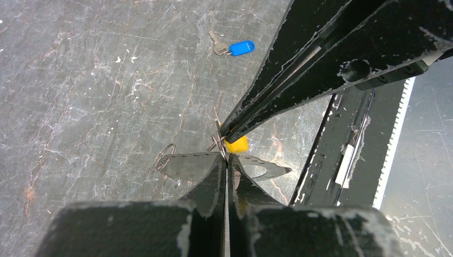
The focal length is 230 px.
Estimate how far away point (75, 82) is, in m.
0.361
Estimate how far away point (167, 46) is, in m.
0.397
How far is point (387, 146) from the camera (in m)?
0.387
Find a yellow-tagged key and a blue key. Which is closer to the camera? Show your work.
Yellow-tagged key: at (238, 147), depth: about 14.3 cm
Blue key: at (242, 47), depth: about 40.7 cm
Comparison: 14.3 < 40.7
Closer to the camera: yellow-tagged key
